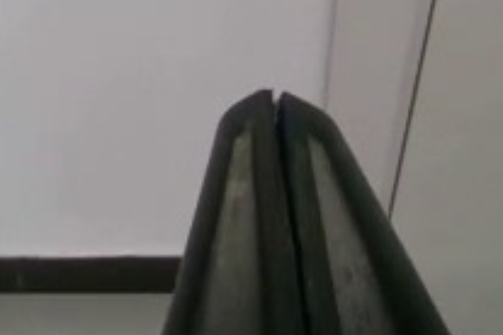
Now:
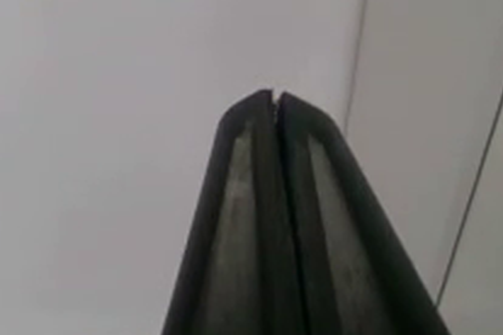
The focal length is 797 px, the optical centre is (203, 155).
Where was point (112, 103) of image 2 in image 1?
out of view
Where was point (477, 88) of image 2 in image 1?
out of view
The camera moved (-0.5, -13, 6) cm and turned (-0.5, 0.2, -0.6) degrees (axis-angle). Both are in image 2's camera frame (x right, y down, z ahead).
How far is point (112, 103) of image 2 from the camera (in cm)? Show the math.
In image 1: out of view, so can't triangulate
Depth by eye ≈ 78.3 cm
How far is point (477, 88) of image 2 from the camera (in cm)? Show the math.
In image 1: out of view, so can't triangulate
Depth by eye ≈ 40.8 cm
